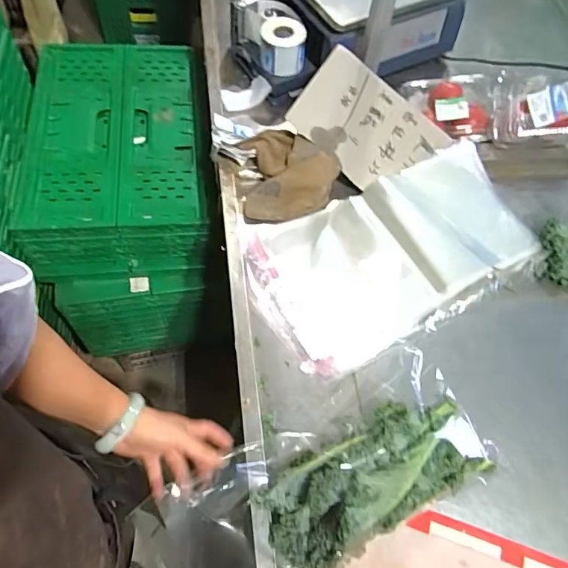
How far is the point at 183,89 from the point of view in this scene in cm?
110.6

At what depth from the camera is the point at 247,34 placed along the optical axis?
0.980m

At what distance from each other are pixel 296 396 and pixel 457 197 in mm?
470

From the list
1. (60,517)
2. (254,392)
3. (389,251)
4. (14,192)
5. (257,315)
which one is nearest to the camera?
(60,517)

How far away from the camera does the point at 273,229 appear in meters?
0.788

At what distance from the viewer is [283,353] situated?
0.680 m

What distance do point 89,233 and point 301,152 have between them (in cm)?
43.4

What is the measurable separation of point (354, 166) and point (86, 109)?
63.1 cm

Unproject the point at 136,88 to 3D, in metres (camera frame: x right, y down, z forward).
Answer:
(-0.345, -0.455, 1.097)

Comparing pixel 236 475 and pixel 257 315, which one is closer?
pixel 236 475

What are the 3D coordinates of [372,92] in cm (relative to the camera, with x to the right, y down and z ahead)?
(16.3, -35.0, 86.5)

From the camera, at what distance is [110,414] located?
0.461 meters

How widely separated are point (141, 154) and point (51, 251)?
0.286 metres

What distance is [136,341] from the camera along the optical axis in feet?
3.672

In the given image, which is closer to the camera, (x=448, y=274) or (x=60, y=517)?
(x=60, y=517)

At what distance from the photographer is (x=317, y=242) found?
757 millimetres

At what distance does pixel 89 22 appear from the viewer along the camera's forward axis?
2.206m

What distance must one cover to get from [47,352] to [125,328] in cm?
64.0

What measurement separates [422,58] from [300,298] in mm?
680

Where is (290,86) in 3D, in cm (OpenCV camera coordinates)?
(1.3, -39.5, 94.5)

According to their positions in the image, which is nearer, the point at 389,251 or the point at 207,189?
the point at 389,251

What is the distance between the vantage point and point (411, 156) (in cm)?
87.0

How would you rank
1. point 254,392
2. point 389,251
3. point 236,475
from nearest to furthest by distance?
point 236,475, point 254,392, point 389,251
